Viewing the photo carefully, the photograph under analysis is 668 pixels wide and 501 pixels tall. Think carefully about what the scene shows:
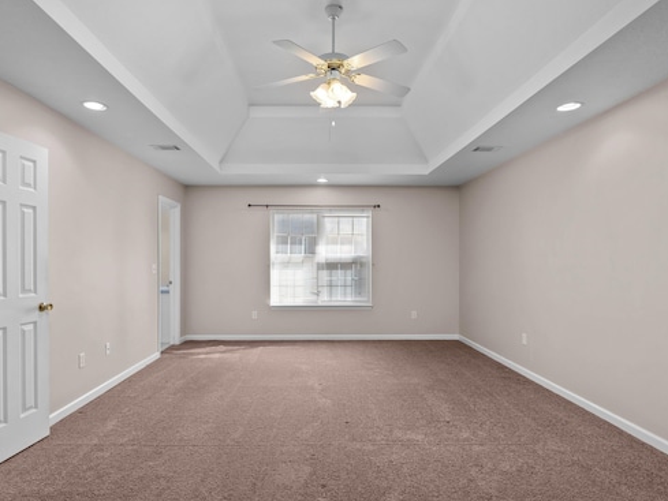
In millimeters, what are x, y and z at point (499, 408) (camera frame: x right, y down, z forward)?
(1417, 1368, 3456)

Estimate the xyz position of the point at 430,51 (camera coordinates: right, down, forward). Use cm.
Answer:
(86, -179, 363)

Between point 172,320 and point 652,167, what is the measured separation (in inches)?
226

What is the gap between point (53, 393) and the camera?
119 inches

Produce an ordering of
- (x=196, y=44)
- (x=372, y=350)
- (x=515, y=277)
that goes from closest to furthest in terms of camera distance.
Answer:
(x=196, y=44) → (x=515, y=277) → (x=372, y=350)

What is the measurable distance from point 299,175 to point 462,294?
10.3 feet

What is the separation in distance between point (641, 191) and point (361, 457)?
2720mm

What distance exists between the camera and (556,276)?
156 inches

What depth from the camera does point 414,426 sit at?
10.0 ft

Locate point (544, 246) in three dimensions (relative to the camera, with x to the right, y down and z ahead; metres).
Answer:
(2.15, -0.04, 4.16)

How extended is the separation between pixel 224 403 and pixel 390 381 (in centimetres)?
172

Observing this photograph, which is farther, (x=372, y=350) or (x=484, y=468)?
(x=372, y=350)

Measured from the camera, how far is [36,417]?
265 centimetres

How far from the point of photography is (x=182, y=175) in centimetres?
541

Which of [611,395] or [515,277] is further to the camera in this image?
[515,277]

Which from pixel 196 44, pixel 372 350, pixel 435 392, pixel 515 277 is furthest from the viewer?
pixel 372 350

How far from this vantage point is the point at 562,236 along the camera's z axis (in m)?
3.87

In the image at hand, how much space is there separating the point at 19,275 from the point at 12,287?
0.31ft

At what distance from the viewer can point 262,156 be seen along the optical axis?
17.3ft

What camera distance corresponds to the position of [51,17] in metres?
1.91

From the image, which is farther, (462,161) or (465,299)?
(465,299)

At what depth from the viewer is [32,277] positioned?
264 centimetres

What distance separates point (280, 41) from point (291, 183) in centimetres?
364
